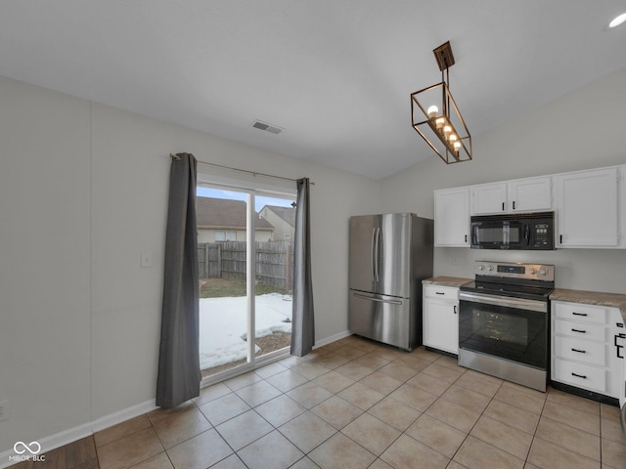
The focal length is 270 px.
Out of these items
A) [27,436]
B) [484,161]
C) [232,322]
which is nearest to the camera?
[27,436]

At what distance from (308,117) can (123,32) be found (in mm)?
1572

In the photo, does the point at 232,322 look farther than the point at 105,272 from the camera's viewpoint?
Yes

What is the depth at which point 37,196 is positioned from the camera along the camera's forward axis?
1.87 m

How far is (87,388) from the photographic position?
80.5 inches

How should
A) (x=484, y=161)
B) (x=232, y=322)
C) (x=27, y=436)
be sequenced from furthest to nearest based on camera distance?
(x=484, y=161)
(x=232, y=322)
(x=27, y=436)

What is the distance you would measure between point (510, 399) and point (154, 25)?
4.06 m

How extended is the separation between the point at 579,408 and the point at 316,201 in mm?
3331

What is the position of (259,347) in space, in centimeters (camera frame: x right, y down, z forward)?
(-66, 139, 329)

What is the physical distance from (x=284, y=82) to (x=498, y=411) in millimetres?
3361

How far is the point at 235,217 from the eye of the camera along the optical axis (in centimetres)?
304

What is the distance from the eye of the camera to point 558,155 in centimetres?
310

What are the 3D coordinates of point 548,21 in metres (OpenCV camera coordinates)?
(1.78, -1.61, 2.02)

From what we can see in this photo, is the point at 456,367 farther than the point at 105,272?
Yes

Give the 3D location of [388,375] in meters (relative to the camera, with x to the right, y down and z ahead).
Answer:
(0.83, 1.56, 2.94)

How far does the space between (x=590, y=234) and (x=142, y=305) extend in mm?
4297

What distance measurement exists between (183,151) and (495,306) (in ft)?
11.8

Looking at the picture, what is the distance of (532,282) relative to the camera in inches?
123

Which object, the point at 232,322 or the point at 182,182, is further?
the point at 232,322

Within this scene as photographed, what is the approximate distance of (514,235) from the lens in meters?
3.04

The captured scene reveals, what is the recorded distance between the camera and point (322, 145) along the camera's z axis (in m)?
3.31

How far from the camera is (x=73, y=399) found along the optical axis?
198cm

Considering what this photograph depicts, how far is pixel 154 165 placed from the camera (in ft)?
7.80
